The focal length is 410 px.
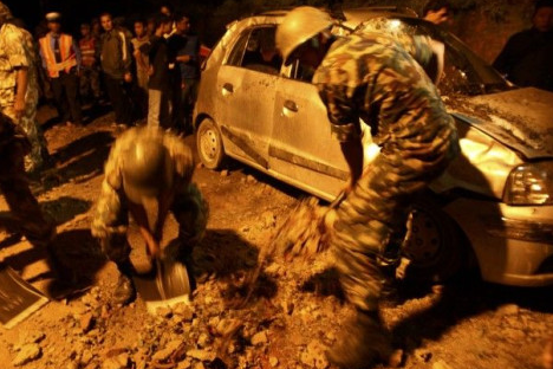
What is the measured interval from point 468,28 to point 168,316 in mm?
7205

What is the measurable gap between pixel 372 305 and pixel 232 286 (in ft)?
3.62

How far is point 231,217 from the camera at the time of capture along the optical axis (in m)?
4.25

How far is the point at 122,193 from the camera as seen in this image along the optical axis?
252cm

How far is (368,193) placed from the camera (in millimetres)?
2372

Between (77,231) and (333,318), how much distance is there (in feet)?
8.69

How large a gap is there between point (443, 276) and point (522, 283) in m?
0.48

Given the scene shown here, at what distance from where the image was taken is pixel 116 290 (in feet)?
9.64

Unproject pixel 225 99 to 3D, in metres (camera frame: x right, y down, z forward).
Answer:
(-0.60, -0.97, 4.56)

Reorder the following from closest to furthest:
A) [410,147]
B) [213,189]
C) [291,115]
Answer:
[410,147], [291,115], [213,189]

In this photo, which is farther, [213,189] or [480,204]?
[213,189]

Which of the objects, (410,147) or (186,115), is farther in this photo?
(186,115)

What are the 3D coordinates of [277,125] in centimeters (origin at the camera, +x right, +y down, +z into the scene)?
(-1, -58, 399)

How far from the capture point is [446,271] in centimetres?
309

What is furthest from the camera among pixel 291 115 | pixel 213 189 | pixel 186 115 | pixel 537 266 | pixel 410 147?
pixel 186 115

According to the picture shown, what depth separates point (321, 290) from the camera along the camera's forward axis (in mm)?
3146

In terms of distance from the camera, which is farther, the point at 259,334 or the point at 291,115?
the point at 291,115

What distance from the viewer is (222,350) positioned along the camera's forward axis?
98.7 inches

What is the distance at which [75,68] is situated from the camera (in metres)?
6.51

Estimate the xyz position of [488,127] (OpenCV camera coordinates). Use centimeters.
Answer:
(137, -39, 290)

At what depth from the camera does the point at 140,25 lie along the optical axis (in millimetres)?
7152

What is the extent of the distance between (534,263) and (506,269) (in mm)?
148

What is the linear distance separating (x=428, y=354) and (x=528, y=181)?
1.20 metres
